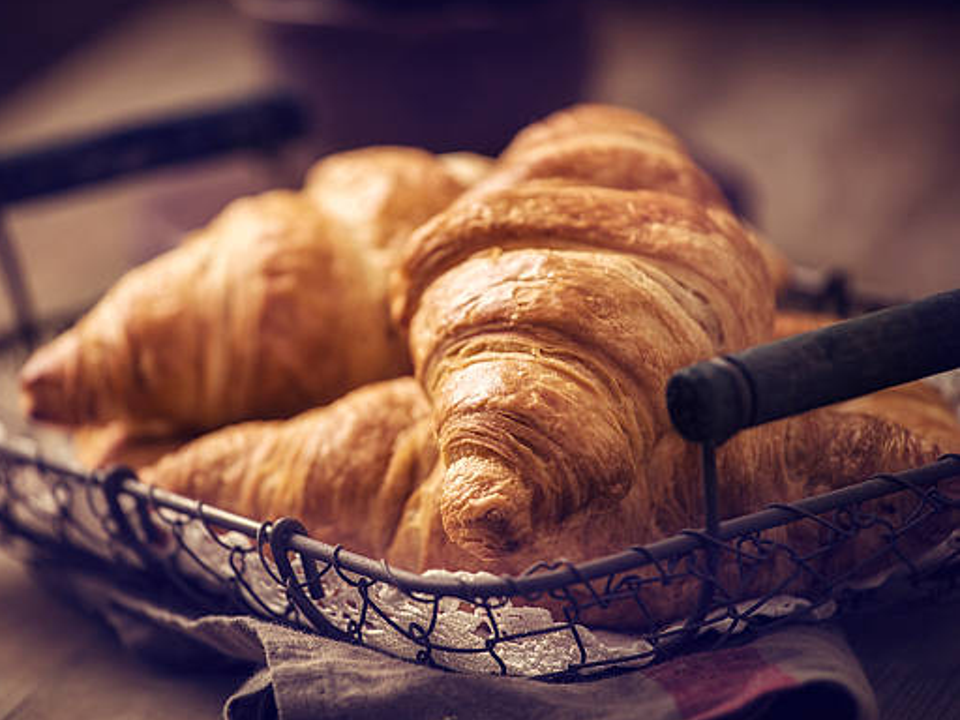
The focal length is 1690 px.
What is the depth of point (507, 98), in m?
0.564
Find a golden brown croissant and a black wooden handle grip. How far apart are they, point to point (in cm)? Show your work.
Golden brown croissant: pixel (250, 306), depth ~ 39.4 cm
Black wooden handle grip: pixel (104, 154), depth ~ 48.4 cm
Offset across the image ~ 6.8 cm
Depth offset = 48.4 - 39.4 = 9.0 cm
Total distance = sqrt(offset across the image**2 + depth offset**2) = sqrt(6.8**2 + 9.0**2) = 11.3 cm
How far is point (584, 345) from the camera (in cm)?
33.0
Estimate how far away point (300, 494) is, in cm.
35.5
